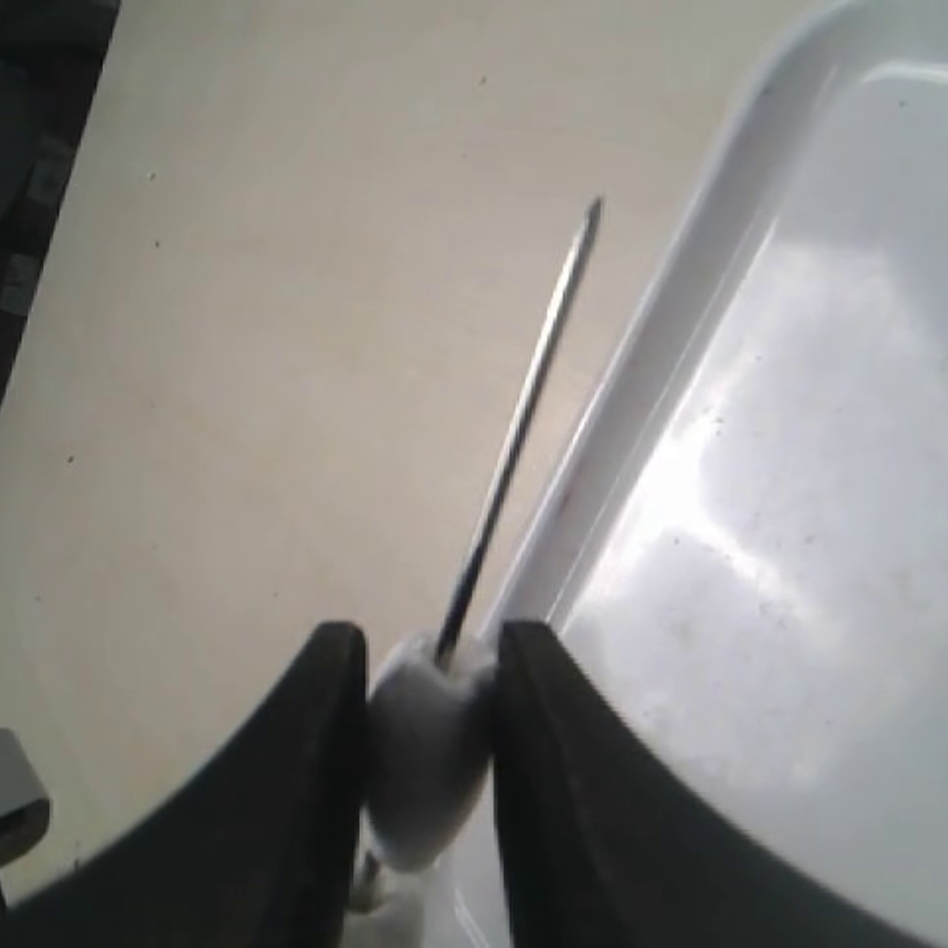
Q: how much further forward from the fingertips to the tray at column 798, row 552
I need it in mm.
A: 77
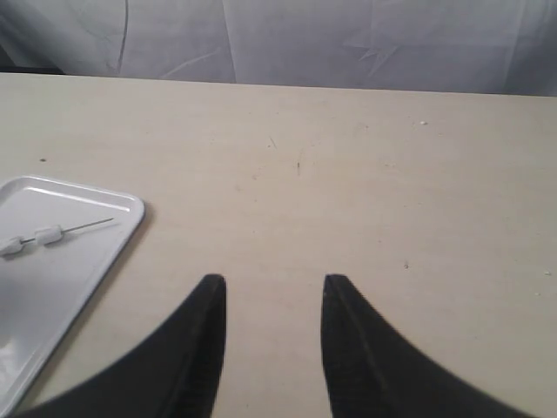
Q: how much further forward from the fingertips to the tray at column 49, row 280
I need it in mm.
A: 274
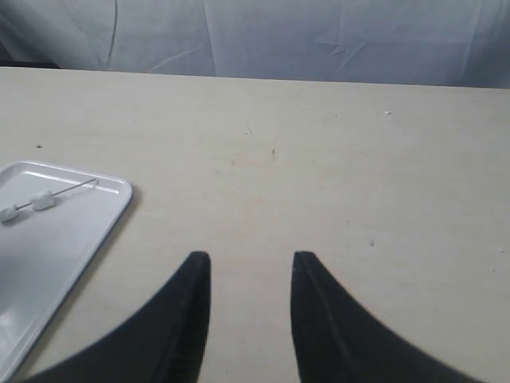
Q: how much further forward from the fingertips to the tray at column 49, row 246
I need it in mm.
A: 286
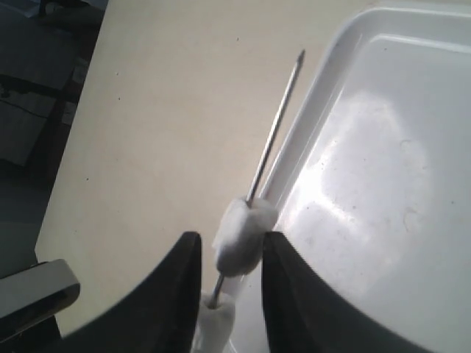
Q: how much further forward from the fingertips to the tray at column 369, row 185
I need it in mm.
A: 80
